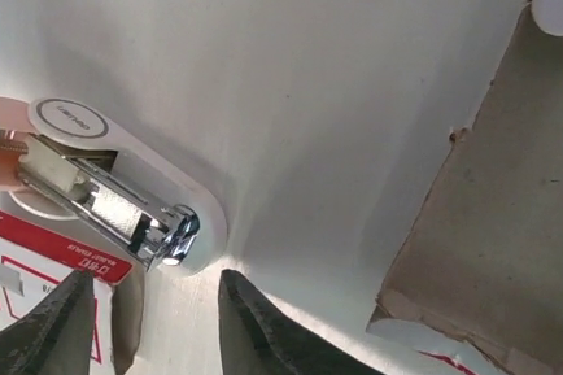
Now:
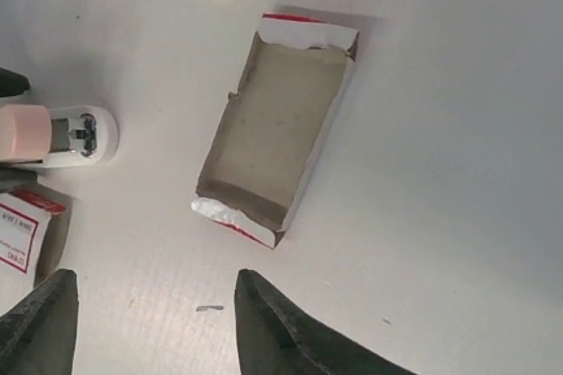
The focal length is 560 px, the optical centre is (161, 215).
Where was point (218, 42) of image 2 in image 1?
[413, 23]
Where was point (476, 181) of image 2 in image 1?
out of view
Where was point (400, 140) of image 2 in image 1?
out of view
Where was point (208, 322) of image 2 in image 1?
out of view
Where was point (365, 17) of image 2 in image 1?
out of view
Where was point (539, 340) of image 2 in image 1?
out of view
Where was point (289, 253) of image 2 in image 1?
out of view
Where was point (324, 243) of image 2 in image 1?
out of view
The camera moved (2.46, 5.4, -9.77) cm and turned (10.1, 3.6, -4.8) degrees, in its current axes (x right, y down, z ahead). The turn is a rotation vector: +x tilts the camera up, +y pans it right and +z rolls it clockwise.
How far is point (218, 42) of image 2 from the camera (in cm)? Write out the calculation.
In image 1: (413, 23)
Lens distortion: small
With the camera's turn undone = (413, 23) rotated by (-10.1, -3.6, 4.8) degrees = (373, 150)
Shift in x = 373 − 218 = 155 px
Pixels from centre = 373 − 161 = 212 px
Depth = (focal length × move right − pixels from centre × move ahead) ÷ shift = (560 × 2.46 − 212 × (-9.77)) ÷ 155 = (1377.6 − (-2071.24)) ÷ 155 = 3448.84 ÷ 155 = 22.3 cm
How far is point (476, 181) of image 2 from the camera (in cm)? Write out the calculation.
In image 1: out of view, so can't triangulate
Estimated depth ≈ 17.8 cm
